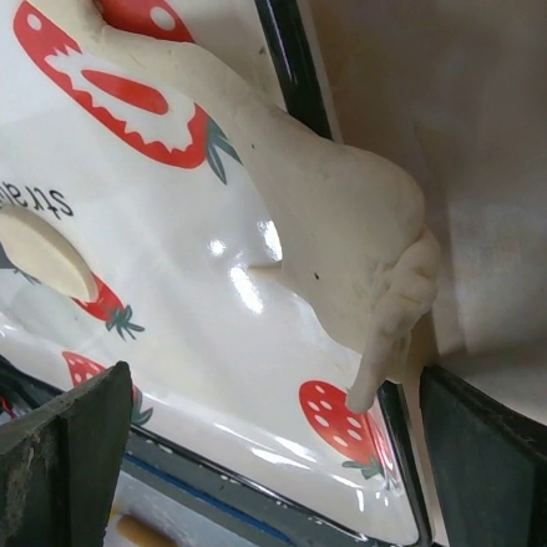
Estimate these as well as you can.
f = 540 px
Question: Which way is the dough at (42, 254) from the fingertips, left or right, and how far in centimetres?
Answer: Roughly 10 centimeters to the left for the dough at (42, 254).

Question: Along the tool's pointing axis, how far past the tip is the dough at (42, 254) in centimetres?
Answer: 8 centimeters in the pointing direction.

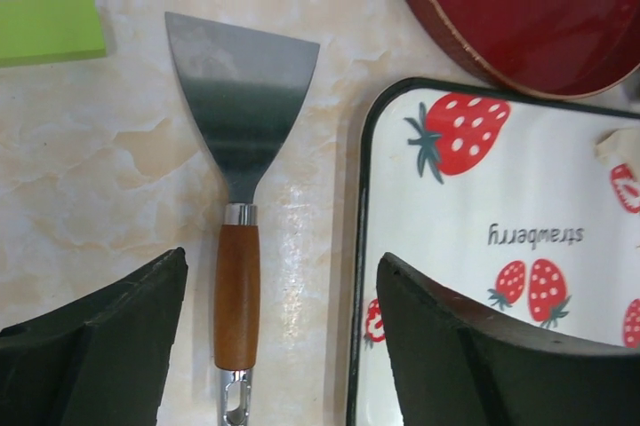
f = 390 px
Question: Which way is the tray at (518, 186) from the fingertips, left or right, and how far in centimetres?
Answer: Roughly 19 centimeters to the right for the tray.

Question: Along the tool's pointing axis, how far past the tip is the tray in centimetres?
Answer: 13 centimeters in the pointing direction.

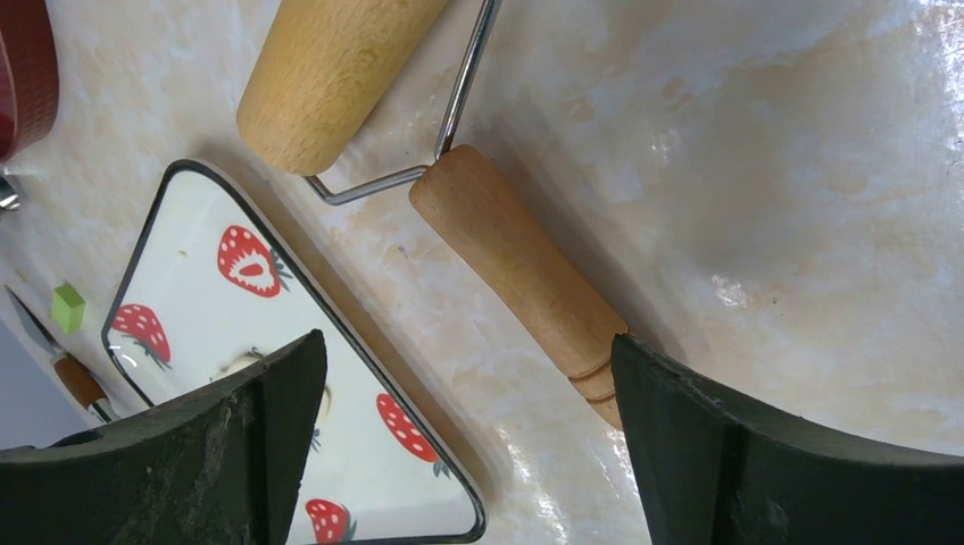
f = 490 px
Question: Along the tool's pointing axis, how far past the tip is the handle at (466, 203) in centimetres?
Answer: 4 centimeters in the pointing direction.

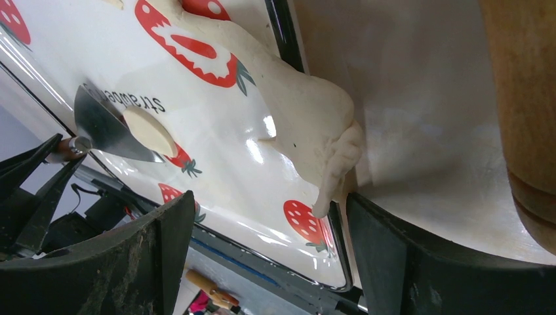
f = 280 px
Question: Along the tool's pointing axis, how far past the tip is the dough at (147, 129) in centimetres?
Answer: 8 centimeters in the pointing direction.

